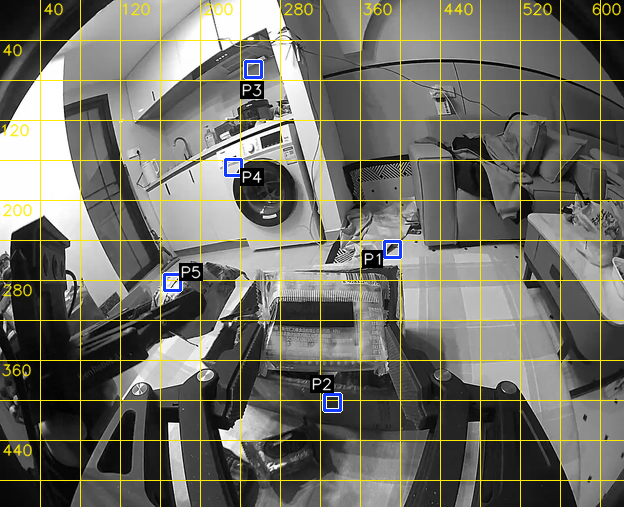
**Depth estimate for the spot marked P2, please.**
About 0.19 m

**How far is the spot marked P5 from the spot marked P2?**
About 0.17 m

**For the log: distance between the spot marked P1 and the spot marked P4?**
About 1.30 m

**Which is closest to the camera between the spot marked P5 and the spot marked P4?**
The spot marked P5

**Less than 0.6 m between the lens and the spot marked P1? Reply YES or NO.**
NO

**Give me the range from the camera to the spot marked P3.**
About 1.50 m

